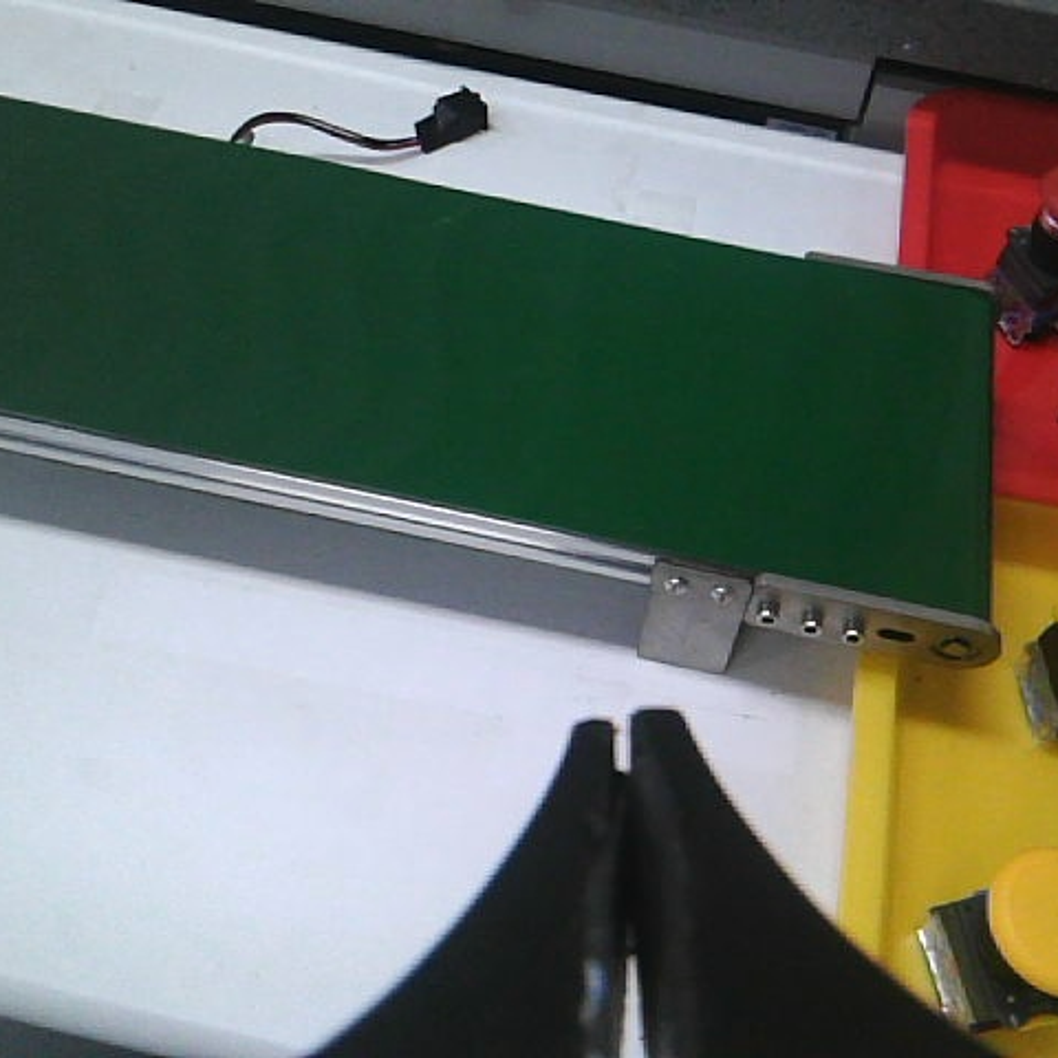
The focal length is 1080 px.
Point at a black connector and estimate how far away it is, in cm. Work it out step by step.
Position in the image: (461, 115)
Opposite edges: (417, 133), (486, 104)
Span in the image = sqrt((486 - 417)^2 + (133 - 104)^2) = 75 px
Actual span: about 3.9 cm
Distance from the camera = focal length * actual span / span in the image = 1080 * 3.9 / 75 = 56.2 cm
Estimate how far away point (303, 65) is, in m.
0.585
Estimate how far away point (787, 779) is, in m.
0.386
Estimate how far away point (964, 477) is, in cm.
37.8
